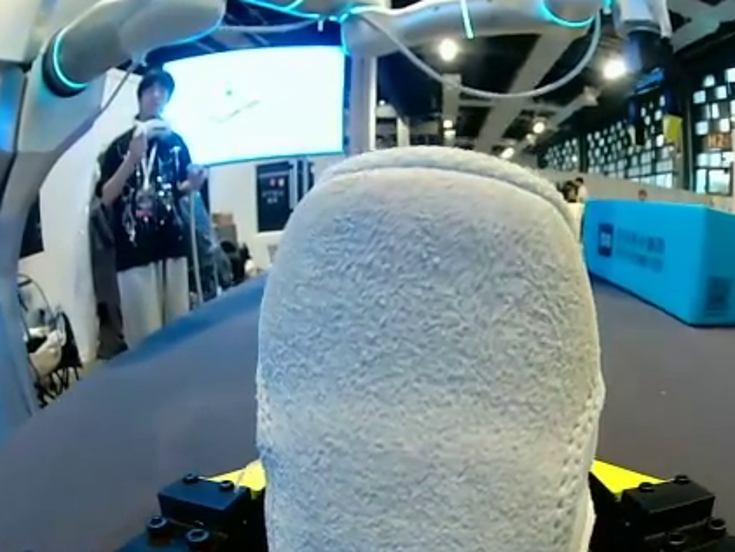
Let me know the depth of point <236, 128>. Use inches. Its depth is about 70.3 in.
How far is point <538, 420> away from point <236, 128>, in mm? The distance is about 2063 mm.
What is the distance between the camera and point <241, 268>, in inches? About 150.2 in from the camera.
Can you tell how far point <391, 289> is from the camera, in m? Roughly 0.053 m.
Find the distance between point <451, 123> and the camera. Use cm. I'd say 599.1 cm.
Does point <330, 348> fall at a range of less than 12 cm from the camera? yes
